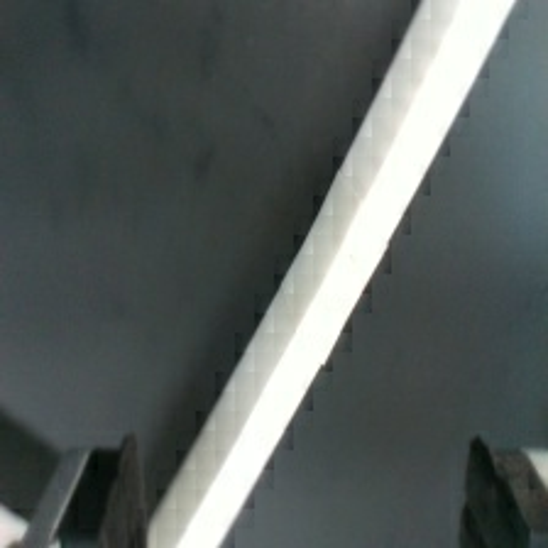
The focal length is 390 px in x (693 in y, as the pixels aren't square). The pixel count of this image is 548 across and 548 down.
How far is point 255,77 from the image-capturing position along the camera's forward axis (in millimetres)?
192

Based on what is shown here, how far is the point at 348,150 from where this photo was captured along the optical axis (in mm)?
216

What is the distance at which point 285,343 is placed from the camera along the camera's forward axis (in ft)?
0.673

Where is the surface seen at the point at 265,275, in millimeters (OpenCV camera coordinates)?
(-7, 2, 221)

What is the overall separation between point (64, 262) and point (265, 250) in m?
0.101

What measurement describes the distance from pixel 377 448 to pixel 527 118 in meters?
0.159

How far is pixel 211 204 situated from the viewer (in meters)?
0.202

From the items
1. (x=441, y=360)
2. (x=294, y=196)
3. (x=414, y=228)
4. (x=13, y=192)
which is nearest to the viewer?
(x=13, y=192)

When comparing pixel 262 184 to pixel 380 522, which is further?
pixel 380 522

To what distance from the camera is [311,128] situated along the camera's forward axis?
0.207 m

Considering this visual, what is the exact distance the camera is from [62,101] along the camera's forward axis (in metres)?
0.171

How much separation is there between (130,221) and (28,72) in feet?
0.180

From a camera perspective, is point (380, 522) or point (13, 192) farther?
point (380, 522)

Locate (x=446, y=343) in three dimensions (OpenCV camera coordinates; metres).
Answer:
(0.121, 0.030, 0.277)

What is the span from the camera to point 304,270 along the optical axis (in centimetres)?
21.3

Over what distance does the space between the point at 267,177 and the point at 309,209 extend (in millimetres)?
27

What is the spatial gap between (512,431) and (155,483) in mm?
287

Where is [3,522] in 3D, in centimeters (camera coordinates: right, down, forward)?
(-15.2, 7.9, 21.3)

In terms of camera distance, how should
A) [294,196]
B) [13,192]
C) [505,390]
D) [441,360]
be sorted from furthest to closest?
[505,390] → [441,360] → [294,196] → [13,192]

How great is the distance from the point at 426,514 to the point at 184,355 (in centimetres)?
22.2

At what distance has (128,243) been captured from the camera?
19.5 cm

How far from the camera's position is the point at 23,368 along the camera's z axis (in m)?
0.196
